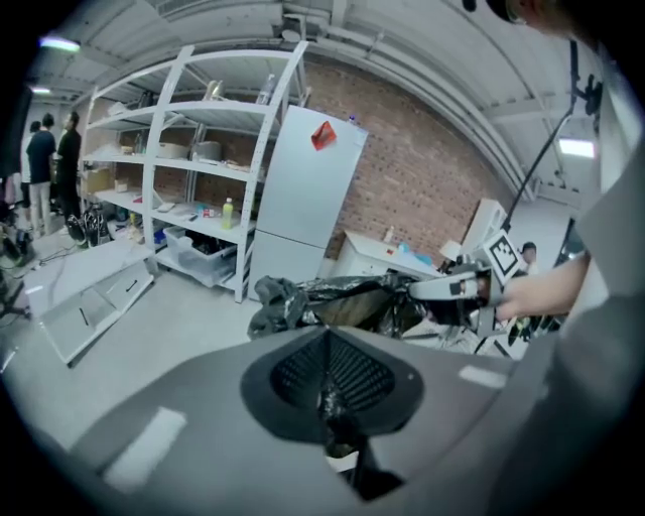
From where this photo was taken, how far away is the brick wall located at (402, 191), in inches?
63.2 in.

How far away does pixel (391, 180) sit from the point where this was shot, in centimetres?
154.7 cm.

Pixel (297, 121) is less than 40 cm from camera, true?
No.

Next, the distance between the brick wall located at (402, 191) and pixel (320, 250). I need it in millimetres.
1268 mm.

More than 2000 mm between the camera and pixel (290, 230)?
No.

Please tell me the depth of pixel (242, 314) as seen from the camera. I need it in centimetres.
111.5 cm.

